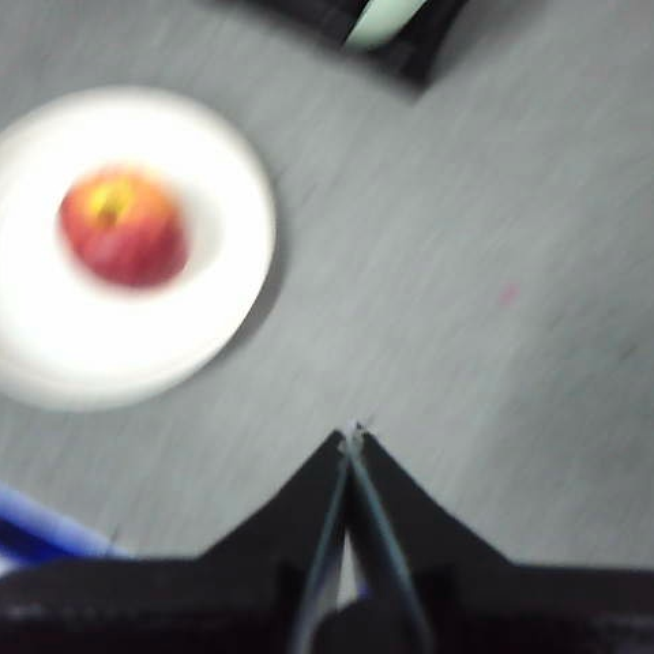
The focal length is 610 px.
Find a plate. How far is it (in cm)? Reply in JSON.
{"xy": [56, 337], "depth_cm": 38.4}
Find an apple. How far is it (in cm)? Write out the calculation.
Location: (120, 221)
Edge pixels: (107, 169), (137, 286)
Size in the image = √((137 - 107)² + (286 - 169)²) = 121 px
Actual size ≈ 6.9 cm
Depth = focal length × actual size / size in the image = 610 × 6.9 / 121 = 34.8 cm
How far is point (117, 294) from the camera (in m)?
0.397
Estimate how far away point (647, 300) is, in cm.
43.2
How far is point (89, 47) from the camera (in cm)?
45.6
